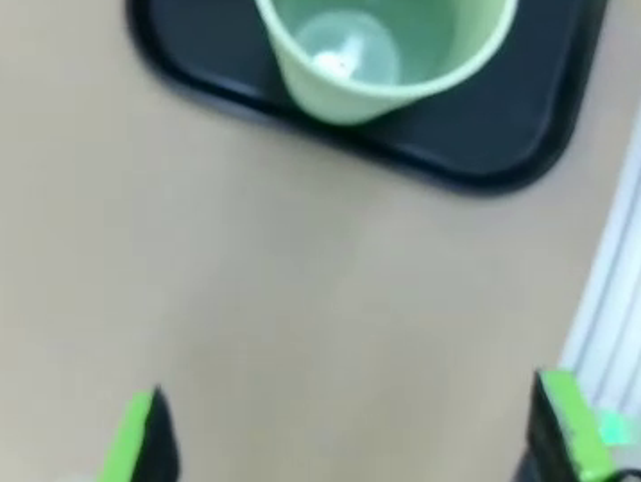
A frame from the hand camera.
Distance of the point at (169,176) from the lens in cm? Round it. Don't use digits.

thirty-five centimetres

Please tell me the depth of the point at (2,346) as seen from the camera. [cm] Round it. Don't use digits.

thirty-five centimetres

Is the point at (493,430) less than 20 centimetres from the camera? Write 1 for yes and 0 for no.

0

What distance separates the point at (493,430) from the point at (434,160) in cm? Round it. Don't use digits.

sixteen centimetres

